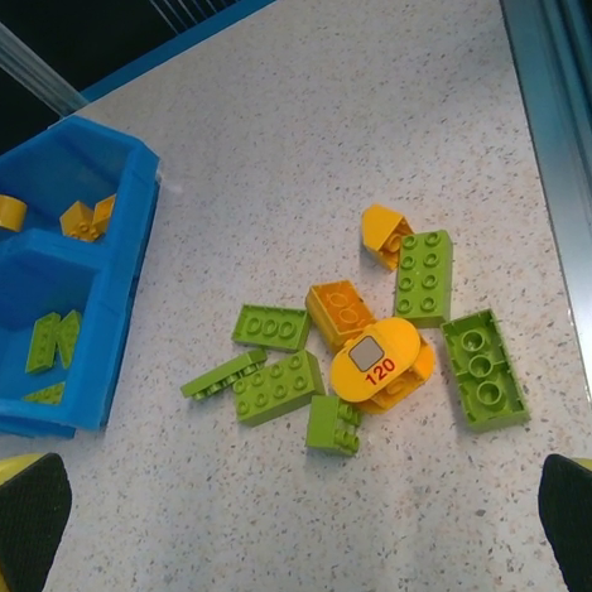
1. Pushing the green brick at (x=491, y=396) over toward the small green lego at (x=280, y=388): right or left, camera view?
Left
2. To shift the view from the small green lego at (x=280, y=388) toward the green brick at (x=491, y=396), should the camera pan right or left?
Right
